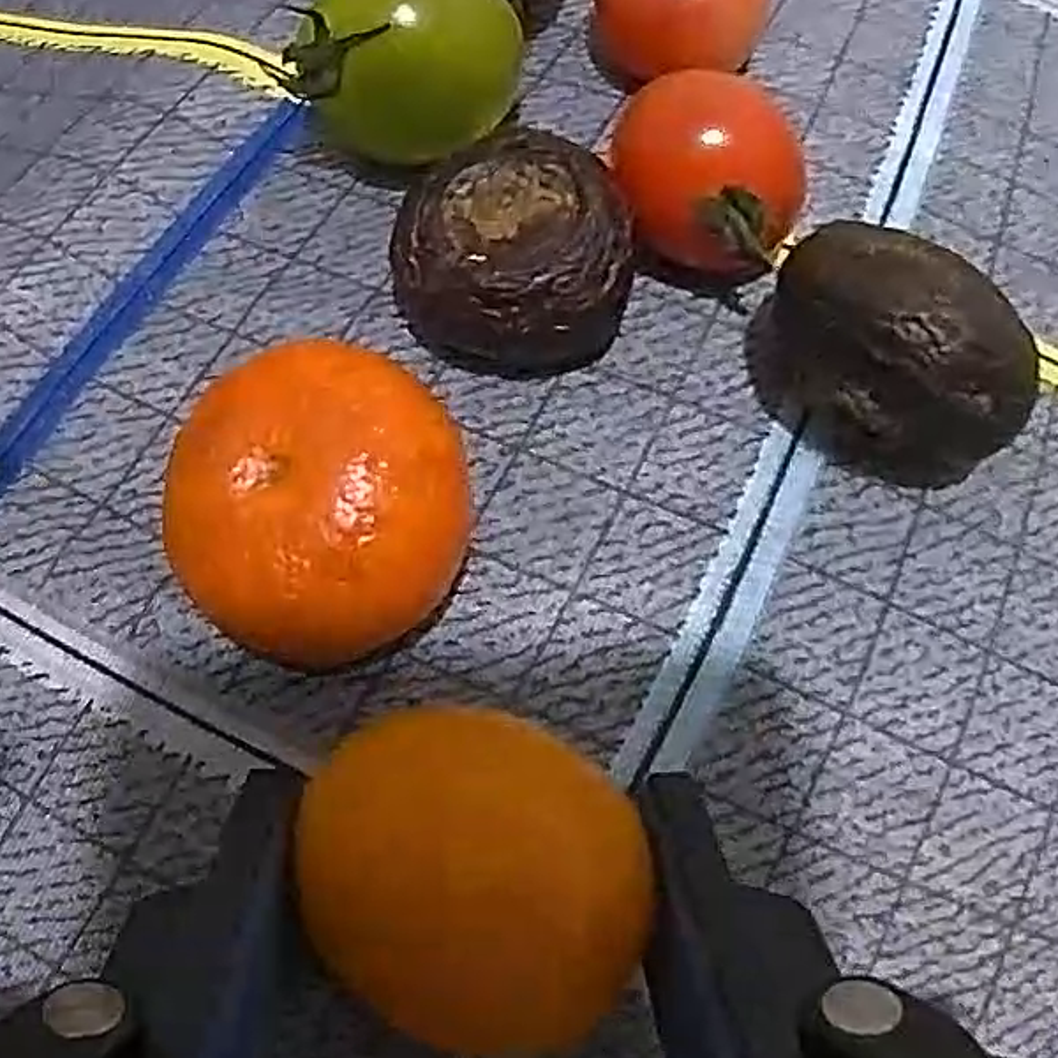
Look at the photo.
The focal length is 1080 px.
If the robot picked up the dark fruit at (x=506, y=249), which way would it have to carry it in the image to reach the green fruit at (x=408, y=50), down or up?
up

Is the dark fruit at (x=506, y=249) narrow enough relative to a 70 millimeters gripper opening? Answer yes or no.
yes

